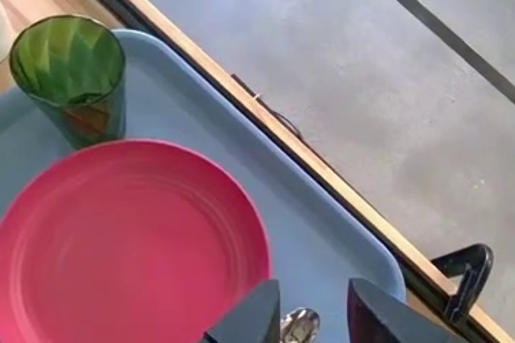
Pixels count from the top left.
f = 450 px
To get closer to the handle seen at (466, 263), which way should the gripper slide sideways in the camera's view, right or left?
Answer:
right
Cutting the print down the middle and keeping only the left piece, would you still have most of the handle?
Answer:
no
